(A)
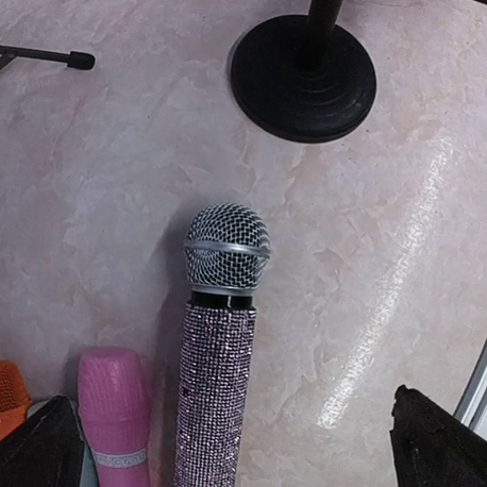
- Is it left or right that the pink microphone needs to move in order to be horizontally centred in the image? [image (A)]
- Right.
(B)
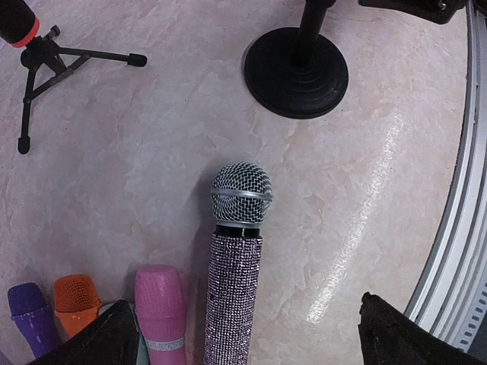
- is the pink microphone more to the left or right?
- Left.
